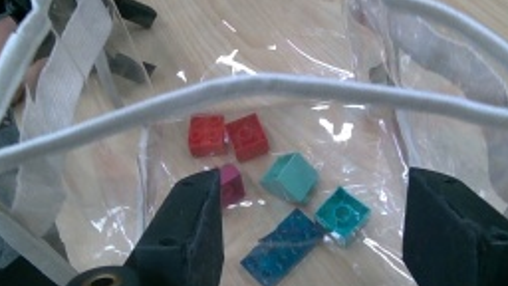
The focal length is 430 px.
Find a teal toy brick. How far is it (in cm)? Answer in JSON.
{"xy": [290, 179], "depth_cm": 35.0}
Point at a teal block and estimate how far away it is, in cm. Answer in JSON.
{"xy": [342, 215], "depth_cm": 33.7}
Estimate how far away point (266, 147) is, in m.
0.38
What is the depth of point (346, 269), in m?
0.33
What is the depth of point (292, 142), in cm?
39.2
